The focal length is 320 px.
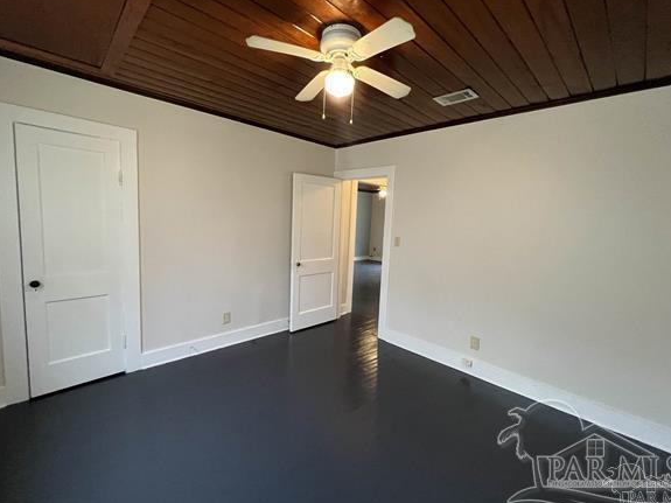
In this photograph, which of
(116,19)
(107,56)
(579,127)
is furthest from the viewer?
(579,127)

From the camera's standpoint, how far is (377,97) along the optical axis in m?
2.56

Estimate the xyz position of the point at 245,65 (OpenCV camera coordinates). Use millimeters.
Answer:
(-609, -1258, 2108)

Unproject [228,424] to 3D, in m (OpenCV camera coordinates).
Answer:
(-0.75, 1.21, 2.22)

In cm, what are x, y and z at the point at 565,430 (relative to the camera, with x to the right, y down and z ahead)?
(169, 131, 235)

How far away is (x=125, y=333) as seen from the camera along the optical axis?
278 cm

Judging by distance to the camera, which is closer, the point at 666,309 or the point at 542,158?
the point at 666,309

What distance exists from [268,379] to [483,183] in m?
2.69

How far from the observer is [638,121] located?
7.16 ft

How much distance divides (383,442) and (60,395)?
2.50m

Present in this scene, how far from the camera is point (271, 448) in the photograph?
2003 millimetres

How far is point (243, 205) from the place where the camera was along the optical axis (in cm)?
347

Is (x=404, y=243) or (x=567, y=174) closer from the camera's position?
(x=567, y=174)

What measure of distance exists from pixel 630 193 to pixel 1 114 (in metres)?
4.36

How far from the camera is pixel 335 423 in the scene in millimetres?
2288

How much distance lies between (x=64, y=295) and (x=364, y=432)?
2.51m

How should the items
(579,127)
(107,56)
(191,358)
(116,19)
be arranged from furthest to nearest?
(191,358) > (579,127) > (107,56) > (116,19)

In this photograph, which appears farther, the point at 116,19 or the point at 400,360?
the point at 400,360

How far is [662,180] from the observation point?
6.94 feet

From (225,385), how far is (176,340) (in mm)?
791

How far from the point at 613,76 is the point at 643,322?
5.54 ft

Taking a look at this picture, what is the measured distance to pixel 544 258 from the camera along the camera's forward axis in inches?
104

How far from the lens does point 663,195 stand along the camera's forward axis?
6.94 feet
